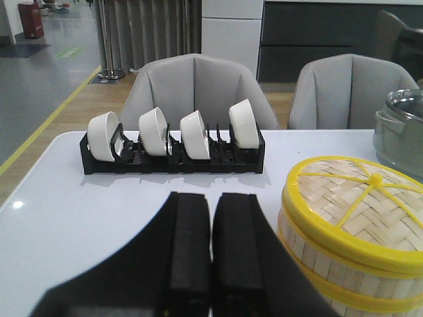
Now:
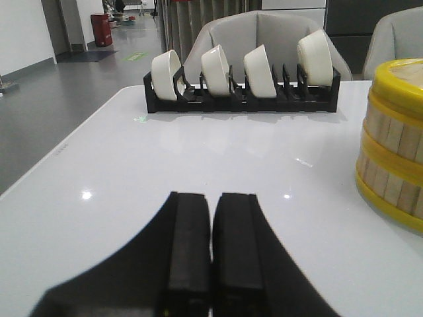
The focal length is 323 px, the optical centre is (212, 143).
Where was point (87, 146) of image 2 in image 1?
[20, 225]
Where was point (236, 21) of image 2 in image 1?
[174, 64]
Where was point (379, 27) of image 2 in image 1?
[302, 75]
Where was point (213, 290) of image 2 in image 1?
on the gripper
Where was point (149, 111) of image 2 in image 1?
[86, 173]
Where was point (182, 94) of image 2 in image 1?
[119, 154]
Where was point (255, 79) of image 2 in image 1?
[190, 144]
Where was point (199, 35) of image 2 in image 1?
[138, 78]
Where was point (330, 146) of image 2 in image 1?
hidden
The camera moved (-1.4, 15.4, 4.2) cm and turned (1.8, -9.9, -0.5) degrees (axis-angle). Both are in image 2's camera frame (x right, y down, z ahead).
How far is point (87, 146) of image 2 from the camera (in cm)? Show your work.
In image 1: (20, 225)
Lens distortion: small
Corrected for the turn = (20, 225) rotated by (-1.8, 9.9, 0.5) degrees = (87, 227)
Shift in y = 227 − 146 = 81 px
Pixels from centre = 227 − 143 = 84 px
Depth = (focal length × move down − pixels from centre × move ahead) / shift = (323 × 15.4 − 84 × 4.2) / 81 = (4974.2 − 352.8) / 81 = 4621.4 / 81 = 57.1 cm
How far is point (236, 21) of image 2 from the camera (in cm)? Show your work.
In image 1: (174, 64)
Lens distortion: small
Corrected for the turn = (174, 64) rotated by (-1.8, 9.9, 0.5) degrees = (231, 75)
Shift in y = 75 − 21 = 54 px
Pixels from centre = 75 − 143 = -68 px
Depth = (focal length × move down − pixels from centre × move ahead) / shift = (323 × 15.4 − (-68) × 4.2) / 54 = (4974.2 − (-285.6)) / 54 = 5259.8 / 54 = 97.4 cm
